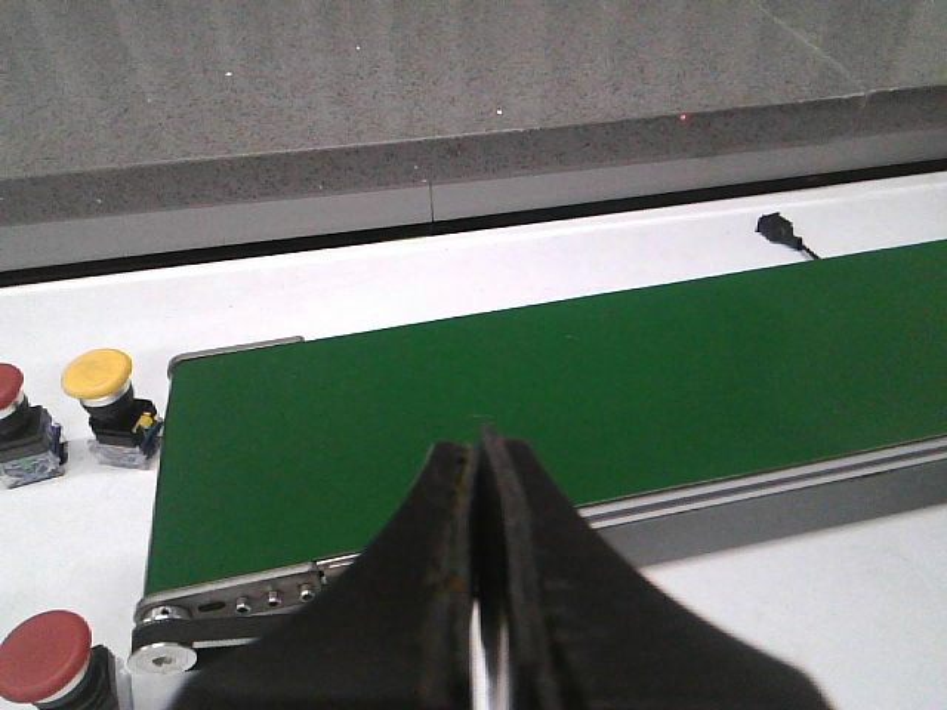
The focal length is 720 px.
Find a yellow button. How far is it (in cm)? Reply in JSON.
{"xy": [96, 373], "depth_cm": 41.8}
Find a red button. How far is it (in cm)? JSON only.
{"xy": [11, 377], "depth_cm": 41.8}
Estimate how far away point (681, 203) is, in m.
0.666
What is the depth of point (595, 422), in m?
0.394
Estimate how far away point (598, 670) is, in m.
0.060
